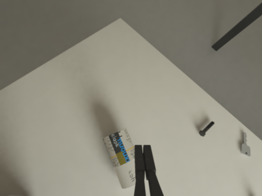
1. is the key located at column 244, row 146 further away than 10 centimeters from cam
Yes
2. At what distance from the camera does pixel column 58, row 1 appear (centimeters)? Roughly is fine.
It's about 109 centimeters away.
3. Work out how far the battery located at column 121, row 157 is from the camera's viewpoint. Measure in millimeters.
159 millimeters, roughly.
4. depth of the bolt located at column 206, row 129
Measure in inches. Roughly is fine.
Depth: 9 inches.
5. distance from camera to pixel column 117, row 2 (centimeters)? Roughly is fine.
The camera is 128 centimeters from pixel column 117, row 2.
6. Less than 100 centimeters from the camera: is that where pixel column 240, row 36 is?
No
